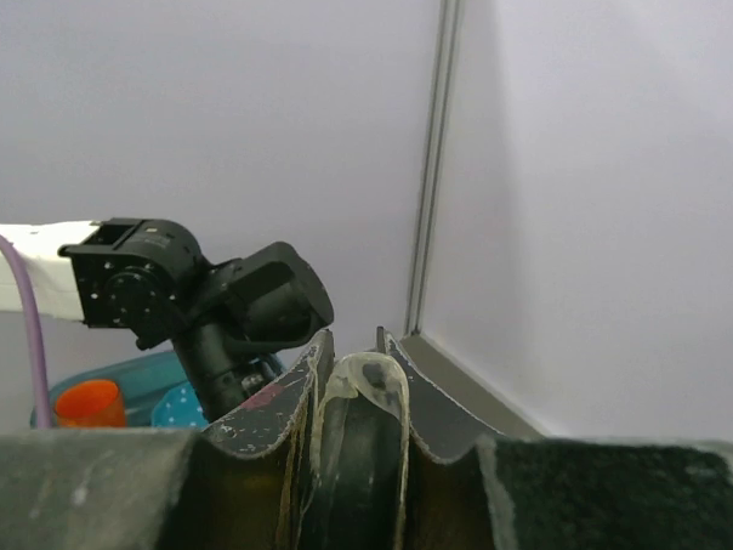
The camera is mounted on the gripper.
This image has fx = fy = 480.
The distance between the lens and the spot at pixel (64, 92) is 60.9 centimeters.
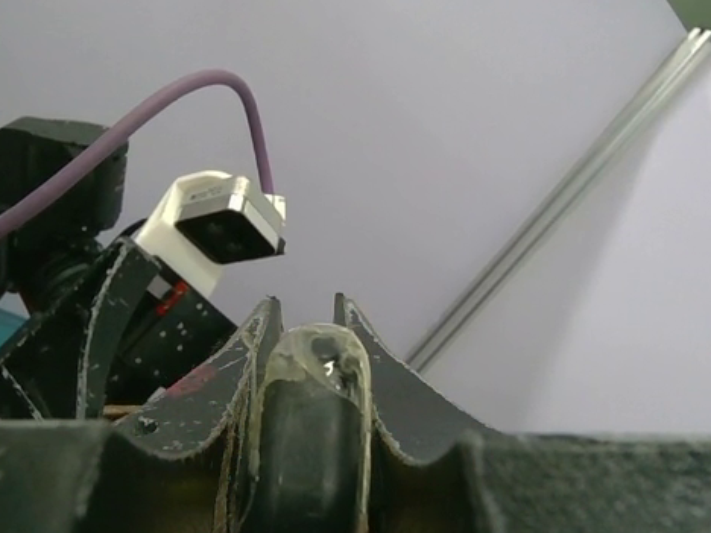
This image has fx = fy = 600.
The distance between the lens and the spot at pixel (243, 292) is 82.8 centimeters.
